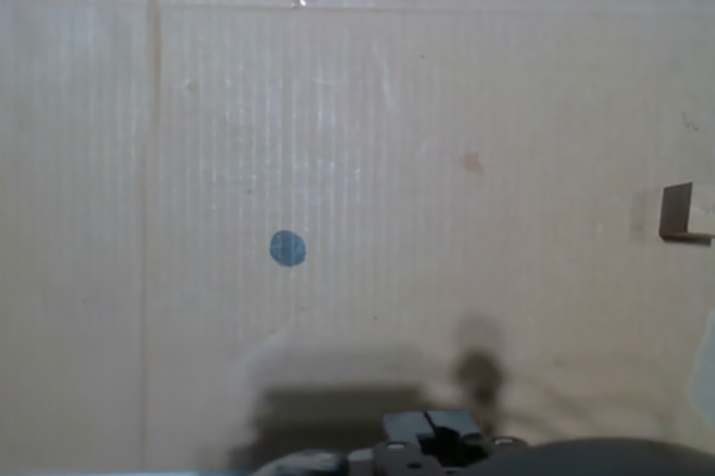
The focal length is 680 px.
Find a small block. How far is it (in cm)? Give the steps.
Pixel: (702, 209)
Edge pixels: (702, 185), (702, 239)
Apparent size = 239 - 185 = 54 px
Physical size ≈ 3.1 cm
Distance from the camera = focal length × physical size / apparent size = 680 × 3.1 / 54 = 39.0 cm
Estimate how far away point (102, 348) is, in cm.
40.3
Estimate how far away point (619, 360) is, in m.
0.423
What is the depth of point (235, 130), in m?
0.407
